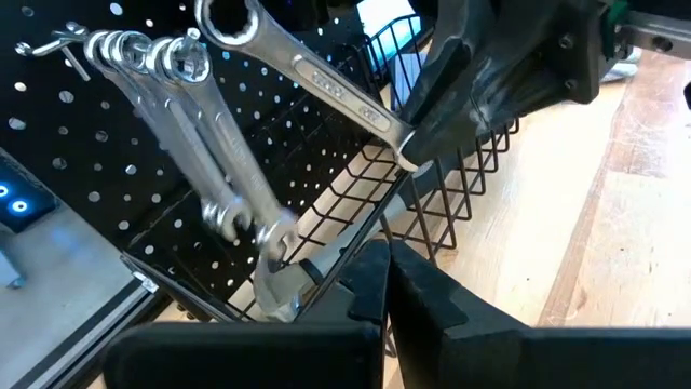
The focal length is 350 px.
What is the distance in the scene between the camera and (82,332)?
122.8 centimetres

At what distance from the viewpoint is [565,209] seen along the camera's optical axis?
12.02 inches

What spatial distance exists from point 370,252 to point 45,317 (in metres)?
1.764

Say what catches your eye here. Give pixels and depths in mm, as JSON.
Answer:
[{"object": "silver wrench", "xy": [313, 77], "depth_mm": 132}, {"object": "hook", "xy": [49, 45], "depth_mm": 173}]

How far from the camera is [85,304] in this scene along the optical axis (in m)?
1.326

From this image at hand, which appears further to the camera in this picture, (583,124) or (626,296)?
(583,124)

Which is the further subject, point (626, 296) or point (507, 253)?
point (507, 253)

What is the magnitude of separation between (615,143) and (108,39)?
417mm

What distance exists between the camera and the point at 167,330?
36 millimetres

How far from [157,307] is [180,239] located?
0.123 m

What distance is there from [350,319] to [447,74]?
118 mm

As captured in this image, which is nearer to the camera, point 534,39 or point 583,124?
point 534,39

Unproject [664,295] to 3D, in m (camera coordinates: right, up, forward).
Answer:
(0.214, -0.066, 0.234)

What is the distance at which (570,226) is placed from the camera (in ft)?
0.957

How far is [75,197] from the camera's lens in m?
0.200

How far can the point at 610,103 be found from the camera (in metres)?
0.389

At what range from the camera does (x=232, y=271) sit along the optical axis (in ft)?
0.987

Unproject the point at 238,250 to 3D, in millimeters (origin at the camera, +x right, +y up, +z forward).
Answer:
(-94, -45, 298)
